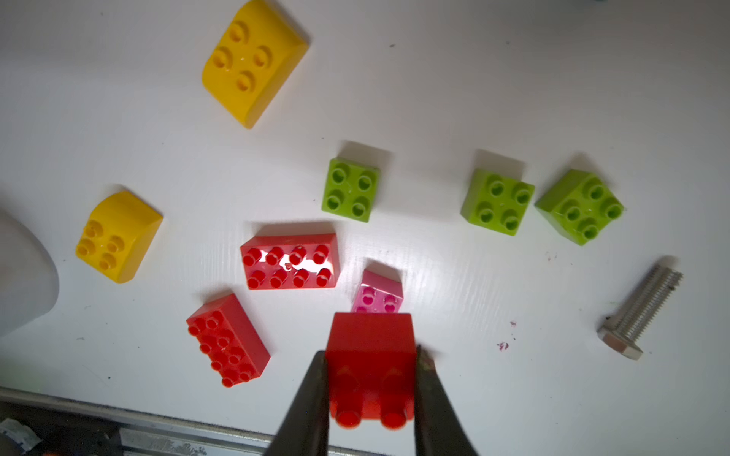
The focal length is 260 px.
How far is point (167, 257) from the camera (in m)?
0.197
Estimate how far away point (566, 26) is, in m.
0.150
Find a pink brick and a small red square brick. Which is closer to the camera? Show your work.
Pink brick: pixel (379, 293), depth ≈ 17.8 cm
Small red square brick: pixel (371, 335), depth ≈ 9.1 cm
Compare the depths: 9.1 < 17.8
Answer: small red square brick
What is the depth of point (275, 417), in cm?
23.4
